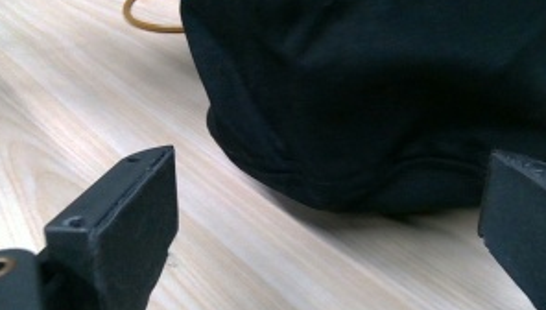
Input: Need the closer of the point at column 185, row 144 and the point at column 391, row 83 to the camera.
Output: It's the point at column 391, row 83.
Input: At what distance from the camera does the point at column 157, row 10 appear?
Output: Estimated at 15.2 inches.
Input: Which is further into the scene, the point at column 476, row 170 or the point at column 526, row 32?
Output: My answer is the point at column 476, row 170.
